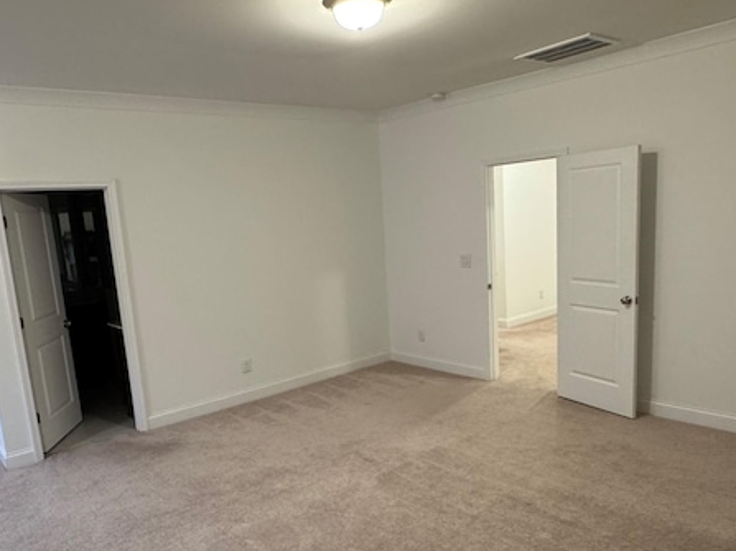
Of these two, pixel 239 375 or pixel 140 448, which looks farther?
pixel 239 375

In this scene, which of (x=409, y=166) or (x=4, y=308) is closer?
(x=4, y=308)

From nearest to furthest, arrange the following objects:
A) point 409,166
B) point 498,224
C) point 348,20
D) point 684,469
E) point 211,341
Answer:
point 348,20 < point 684,469 < point 211,341 < point 409,166 < point 498,224

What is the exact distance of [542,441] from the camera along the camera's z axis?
393cm

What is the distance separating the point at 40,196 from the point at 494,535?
4.19 metres

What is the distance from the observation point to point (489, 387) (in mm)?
5229

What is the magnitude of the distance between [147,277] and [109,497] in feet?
5.80

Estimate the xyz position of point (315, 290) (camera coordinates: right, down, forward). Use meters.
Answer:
(-0.52, 0.15, 5.66)

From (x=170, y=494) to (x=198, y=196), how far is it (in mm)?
2442

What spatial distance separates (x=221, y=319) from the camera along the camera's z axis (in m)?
4.97

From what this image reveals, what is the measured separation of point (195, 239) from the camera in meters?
4.81

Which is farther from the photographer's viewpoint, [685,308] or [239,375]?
[239,375]

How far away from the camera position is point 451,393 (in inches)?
200

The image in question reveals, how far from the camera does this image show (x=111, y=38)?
10.2 feet

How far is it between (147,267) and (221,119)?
1.40m

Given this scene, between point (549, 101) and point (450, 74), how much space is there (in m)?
0.84

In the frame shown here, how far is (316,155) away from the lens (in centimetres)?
562

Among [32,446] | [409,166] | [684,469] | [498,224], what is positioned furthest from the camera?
[498,224]

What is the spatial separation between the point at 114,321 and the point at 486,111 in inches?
145

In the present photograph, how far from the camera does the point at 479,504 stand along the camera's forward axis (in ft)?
10.2

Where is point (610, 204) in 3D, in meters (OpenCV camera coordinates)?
(1.73, -0.50, 4.23)

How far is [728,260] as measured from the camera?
3.84m

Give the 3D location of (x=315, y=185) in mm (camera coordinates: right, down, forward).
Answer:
(-510, -861, 5618)
